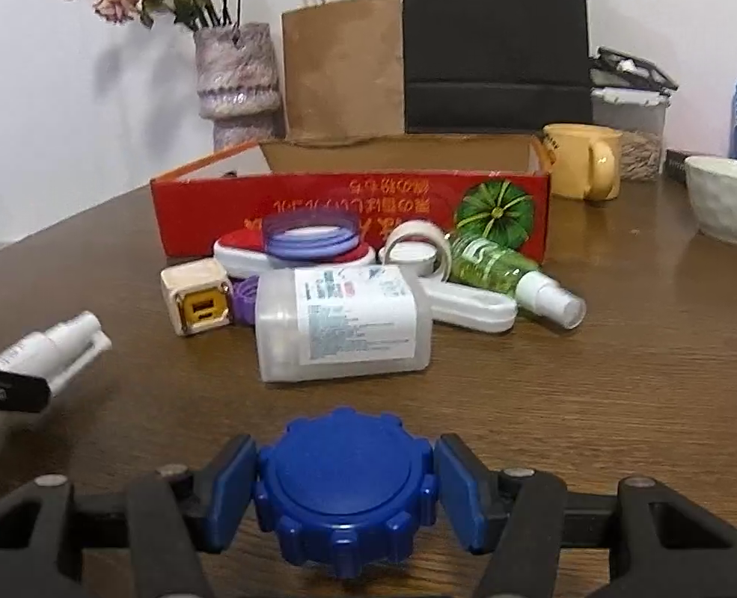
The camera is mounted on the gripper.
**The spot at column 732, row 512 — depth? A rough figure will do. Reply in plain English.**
170 mm or so.

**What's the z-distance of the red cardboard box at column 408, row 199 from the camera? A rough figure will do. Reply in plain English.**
Looks like 414 mm.

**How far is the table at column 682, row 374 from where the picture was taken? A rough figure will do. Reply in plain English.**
263 mm.

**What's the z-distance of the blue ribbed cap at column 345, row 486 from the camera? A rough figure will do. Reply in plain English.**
Looks like 131 mm.

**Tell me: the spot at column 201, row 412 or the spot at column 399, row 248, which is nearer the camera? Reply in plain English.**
I'd say the spot at column 201, row 412.

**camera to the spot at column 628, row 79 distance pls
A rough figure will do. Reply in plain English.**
About 653 mm.

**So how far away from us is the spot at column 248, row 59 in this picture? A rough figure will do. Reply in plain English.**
Roughly 791 mm from the viewpoint.

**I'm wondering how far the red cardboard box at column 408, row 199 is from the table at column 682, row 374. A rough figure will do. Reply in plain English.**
About 234 mm.

